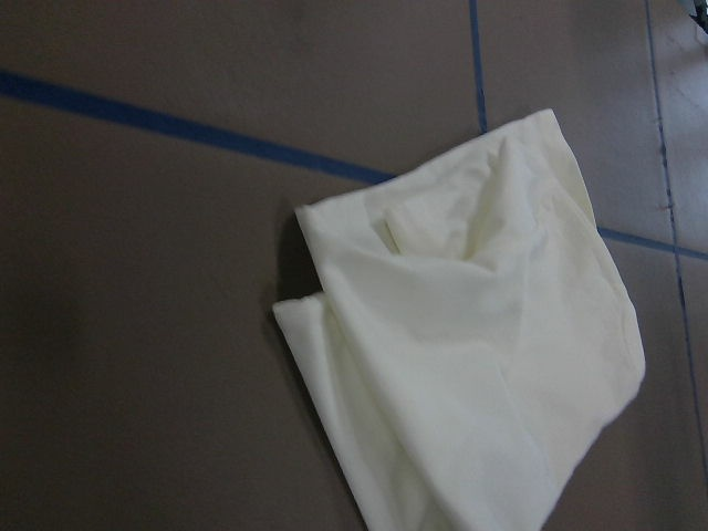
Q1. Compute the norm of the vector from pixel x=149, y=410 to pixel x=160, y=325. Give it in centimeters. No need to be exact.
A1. Approx. 3 centimeters

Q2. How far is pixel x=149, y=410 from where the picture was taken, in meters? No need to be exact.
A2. Approx. 0.21 meters

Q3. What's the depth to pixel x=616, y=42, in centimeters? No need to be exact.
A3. Approx. 57 centimeters

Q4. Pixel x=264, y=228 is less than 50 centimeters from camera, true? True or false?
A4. True

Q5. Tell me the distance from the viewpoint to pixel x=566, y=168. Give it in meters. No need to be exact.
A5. Approx. 0.43 meters

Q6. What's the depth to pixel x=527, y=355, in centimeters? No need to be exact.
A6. Approx. 35 centimeters

